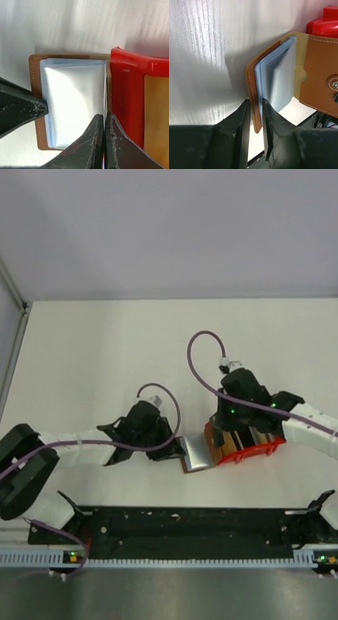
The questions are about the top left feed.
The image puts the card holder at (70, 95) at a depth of 9.6 inches.
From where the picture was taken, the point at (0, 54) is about 11.2 inches away.
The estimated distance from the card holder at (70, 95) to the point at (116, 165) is 6.7 inches.
